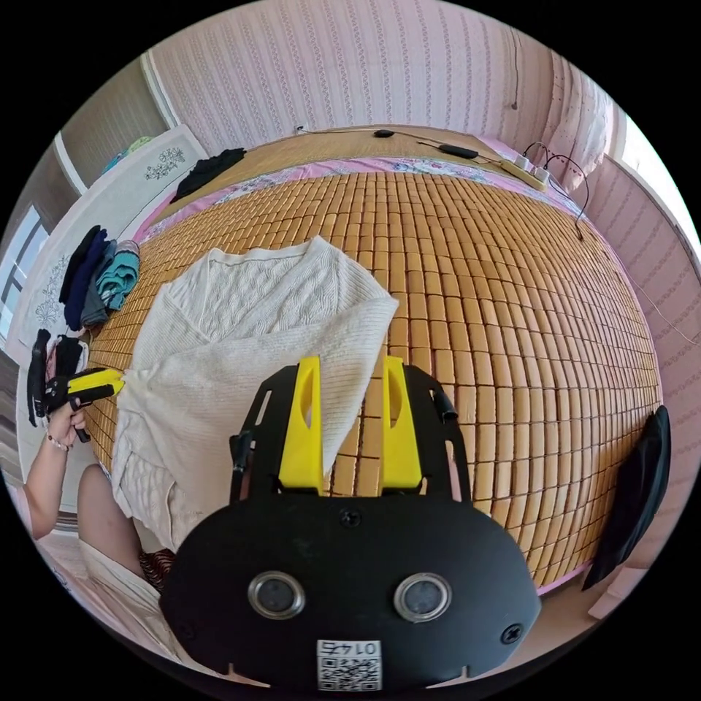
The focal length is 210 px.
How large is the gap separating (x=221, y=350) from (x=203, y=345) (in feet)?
0.165

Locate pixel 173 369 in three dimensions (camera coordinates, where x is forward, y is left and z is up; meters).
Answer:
(0.276, 0.311, -0.019)

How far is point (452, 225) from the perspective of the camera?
0.332 meters

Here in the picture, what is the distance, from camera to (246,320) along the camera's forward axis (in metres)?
0.296

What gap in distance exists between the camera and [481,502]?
17.0 cm

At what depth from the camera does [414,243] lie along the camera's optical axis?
0.318 meters

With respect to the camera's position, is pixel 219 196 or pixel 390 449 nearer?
pixel 390 449

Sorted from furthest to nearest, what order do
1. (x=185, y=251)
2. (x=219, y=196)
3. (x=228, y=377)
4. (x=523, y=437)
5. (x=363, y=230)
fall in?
(x=219, y=196) > (x=185, y=251) > (x=363, y=230) > (x=228, y=377) > (x=523, y=437)

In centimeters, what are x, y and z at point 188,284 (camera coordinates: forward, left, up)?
(36.0, 37.4, 16.9)

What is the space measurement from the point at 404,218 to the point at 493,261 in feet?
0.633

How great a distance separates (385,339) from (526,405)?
205 mm

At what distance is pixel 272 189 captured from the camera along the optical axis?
1.632ft

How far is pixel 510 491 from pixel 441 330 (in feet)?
0.729

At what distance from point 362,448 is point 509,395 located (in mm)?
191

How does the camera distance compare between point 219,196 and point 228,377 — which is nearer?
point 228,377

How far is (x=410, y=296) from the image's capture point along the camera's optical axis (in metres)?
0.277

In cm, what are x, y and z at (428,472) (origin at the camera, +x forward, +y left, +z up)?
(6.0, -2.6, -3.8)

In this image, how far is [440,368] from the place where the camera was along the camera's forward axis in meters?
0.234

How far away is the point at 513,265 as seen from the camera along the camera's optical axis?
0.929ft

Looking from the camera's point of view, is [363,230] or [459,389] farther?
[363,230]

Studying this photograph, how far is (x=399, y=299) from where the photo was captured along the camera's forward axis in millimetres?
278

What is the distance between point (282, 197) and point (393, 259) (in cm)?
41.6

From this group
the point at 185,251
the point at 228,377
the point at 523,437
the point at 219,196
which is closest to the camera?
the point at 523,437
